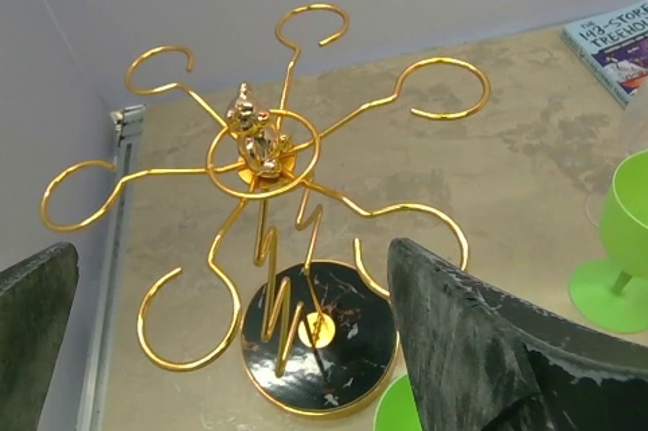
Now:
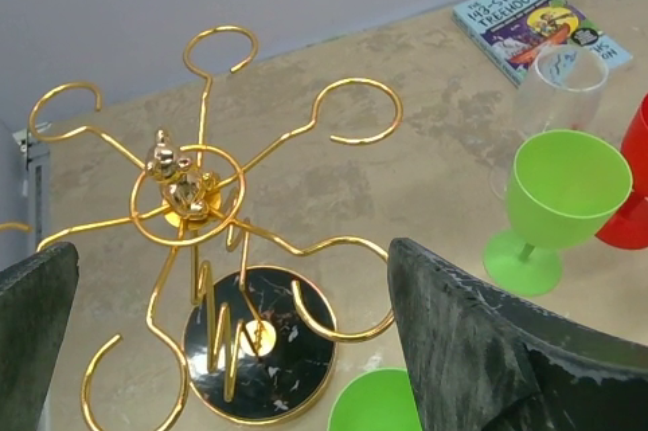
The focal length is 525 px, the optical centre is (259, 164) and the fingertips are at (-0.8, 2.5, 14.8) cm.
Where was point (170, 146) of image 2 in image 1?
[251, 99]
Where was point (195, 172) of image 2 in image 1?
[273, 131]
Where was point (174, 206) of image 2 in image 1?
[248, 161]
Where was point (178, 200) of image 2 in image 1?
[252, 155]
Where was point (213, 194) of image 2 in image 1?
[287, 156]
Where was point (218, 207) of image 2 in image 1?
[291, 169]
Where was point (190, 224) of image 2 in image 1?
[261, 182]
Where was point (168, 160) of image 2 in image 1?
[248, 112]
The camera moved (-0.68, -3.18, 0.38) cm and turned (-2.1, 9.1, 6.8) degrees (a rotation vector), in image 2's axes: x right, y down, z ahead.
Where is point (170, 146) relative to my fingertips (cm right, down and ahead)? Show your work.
Match in image 1: (251, 99)
Lens distortion: small
With the camera's turn undone = (251, 99) rotated by (2.1, -9.1, -6.8) degrees = (158, 85)
Parallax in y = 85 - 146 = -61 px
Pixels from centre = 85 - 164 = -79 px
Depth = (focal length * move down - pixels from centre * move ahead) / parallax = (525 * (-3.18) - (-79) * 0.38) / (-61) = (-1669.5 - (-30.02)) / (-61) = -1639.48 / (-61) = 26.9 cm
Right of the camera = (x - centre x) * depth / focal length = (170 - 259) * 26.9 / 525 = -4.6 cm
Down from the camera = (y - centre y) * depth / focal length = (146 - 164) * 26.9 / 525 = -0.9 cm
Offset = (right, down, depth) - fingertips = (-4.6, -0.9, 26.9) - (-0.8, 2.5, 14.8) = (-3.8, -3.4, 12.1) cm
Would closing now pinch that exact spot? no
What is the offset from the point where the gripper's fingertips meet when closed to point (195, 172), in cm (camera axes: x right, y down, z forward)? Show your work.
Match in image 1: (273, 131)
Lens distortion: small
With the camera's turn undone = (273, 131) rotated by (2.1, -9.1, -6.8) degrees = (184, 115)
Parallax in y = 115 - 172 = -57 px
Pixels from centre = 115 - 164 = -49 px
Depth = (focal length * move down - pixels from centre * move ahead) / parallax = (525 * (-3.18) - (-49) * 0.38) / (-57) = (-1669.5 - (-18.62)) / (-57) = -1650.88 / (-57) = 29.0 cm
Right of the camera = (x - centre x) * depth / focal length = (195 - 259) * 29.0 / 525 = -3.5 cm
Down from the camera = (y - centre y) * depth / focal length = (172 - 164) * 29.0 / 525 = 0.4 cm
Offset = (right, down, depth) - fingertips = (-3.5, 0.4, 29.0) - (-0.8, 2.5, 14.8) = (-2.7, -2.1, 14.2) cm
Would closing now pinch that exact spot? no
